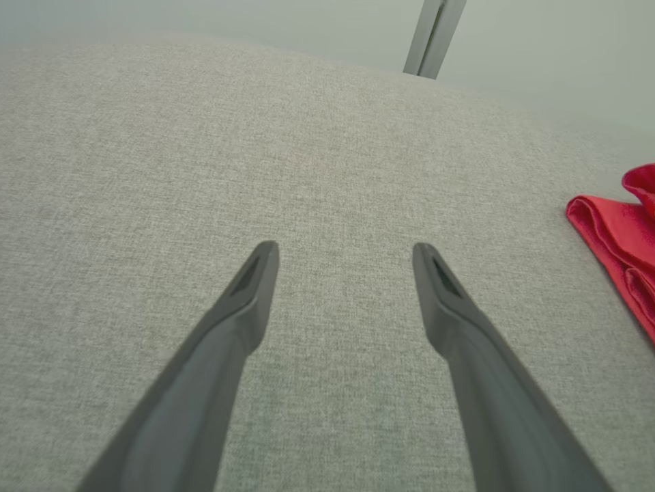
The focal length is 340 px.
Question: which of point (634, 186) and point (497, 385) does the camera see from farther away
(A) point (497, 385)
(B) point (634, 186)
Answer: (B) point (634, 186)

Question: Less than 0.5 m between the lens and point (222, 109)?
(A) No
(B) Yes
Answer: (B) Yes

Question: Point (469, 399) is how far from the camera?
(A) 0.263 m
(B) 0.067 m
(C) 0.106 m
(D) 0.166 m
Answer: (B) 0.067 m

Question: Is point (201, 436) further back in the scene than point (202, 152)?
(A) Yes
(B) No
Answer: (B) No

